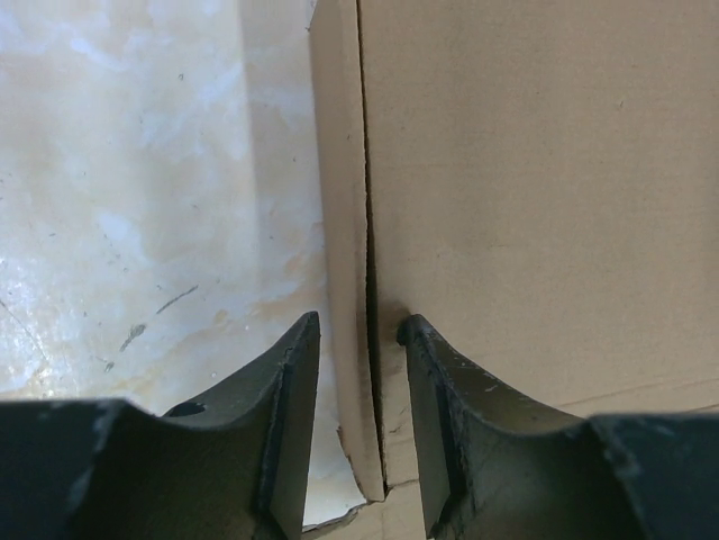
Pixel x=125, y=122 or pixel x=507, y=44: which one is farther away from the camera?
pixel x=125, y=122
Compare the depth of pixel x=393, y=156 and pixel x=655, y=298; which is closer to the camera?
pixel x=393, y=156
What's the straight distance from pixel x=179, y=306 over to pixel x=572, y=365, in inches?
6.3 inches
